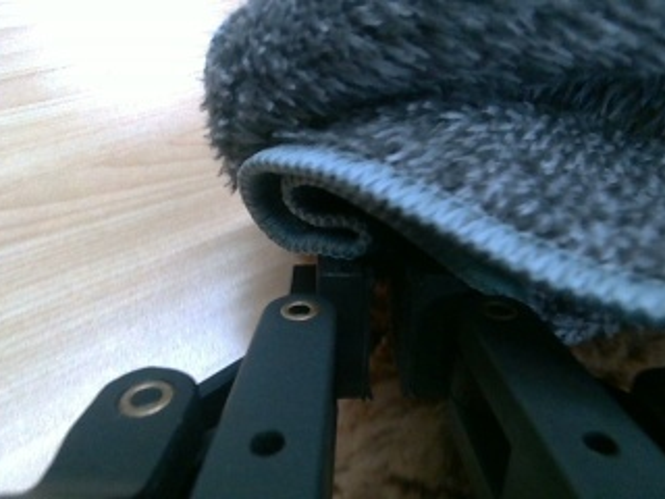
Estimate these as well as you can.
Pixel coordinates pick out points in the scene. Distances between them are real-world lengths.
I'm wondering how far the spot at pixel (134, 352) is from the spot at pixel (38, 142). approx. 0.109 meters
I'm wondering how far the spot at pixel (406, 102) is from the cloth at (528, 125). approx. 0.021 meters
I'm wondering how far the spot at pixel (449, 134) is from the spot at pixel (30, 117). approx. 0.208 meters
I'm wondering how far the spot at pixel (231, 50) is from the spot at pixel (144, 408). approx. 0.064 meters
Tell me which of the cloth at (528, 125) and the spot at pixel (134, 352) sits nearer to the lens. the cloth at (528, 125)
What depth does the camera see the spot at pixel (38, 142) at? approx. 0.201 meters
